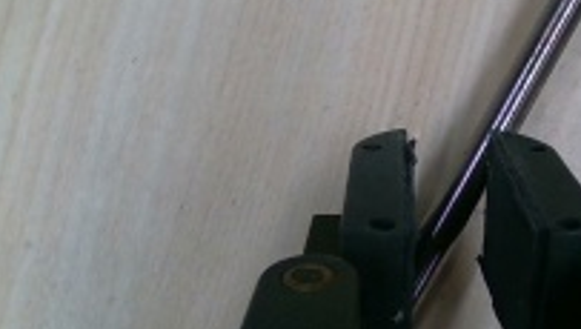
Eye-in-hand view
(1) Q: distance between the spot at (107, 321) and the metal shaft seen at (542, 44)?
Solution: 99 mm.
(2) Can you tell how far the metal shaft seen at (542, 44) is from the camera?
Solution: 115 mm.
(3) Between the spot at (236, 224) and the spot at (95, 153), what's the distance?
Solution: 30 mm.
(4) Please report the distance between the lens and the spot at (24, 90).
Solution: 130 mm.
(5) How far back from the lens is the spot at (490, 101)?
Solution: 119 mm.
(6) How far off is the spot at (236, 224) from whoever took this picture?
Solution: 123 mm.
